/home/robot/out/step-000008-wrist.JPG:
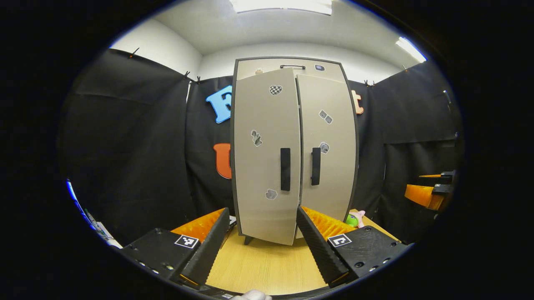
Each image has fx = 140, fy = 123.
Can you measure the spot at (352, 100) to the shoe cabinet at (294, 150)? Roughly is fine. 374 mm.
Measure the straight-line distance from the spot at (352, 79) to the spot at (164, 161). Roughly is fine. 2086 mm.
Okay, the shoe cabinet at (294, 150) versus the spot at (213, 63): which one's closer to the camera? The shoe cabinet at (294, 150).
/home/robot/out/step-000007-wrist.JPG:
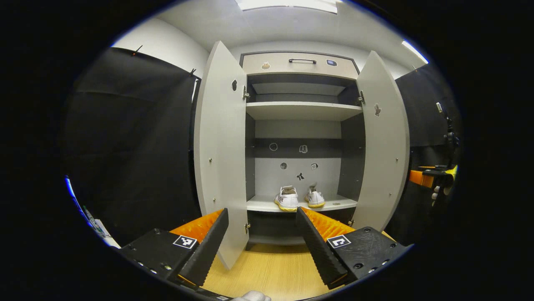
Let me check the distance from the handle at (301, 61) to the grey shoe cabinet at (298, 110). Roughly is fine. 254 mm.
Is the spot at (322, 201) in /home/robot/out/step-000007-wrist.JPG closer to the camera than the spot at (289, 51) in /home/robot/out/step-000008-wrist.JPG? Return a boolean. True
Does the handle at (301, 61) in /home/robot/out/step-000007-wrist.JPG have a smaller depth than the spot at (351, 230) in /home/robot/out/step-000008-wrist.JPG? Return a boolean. False
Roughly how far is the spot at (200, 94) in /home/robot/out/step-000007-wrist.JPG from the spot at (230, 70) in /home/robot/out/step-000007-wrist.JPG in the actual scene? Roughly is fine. 163 mm.
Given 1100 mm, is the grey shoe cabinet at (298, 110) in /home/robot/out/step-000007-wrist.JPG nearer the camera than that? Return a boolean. True
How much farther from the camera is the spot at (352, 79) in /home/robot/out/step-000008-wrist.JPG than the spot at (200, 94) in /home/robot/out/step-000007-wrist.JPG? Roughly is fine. 886 mm.
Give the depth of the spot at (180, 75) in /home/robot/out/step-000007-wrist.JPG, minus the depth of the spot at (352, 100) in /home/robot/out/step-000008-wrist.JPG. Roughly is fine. 370 mm.
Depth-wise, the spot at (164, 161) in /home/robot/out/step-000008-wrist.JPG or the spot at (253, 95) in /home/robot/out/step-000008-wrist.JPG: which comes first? The spot at (253, 95) in /home/robot/out/step-000008-wrist.JPG.
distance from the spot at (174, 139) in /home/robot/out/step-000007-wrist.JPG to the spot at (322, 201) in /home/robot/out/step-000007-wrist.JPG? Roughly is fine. 1075 mm.
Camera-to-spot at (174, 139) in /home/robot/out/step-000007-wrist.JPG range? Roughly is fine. 867 mm.
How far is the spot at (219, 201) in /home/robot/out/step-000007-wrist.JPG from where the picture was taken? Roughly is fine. 272 mm.
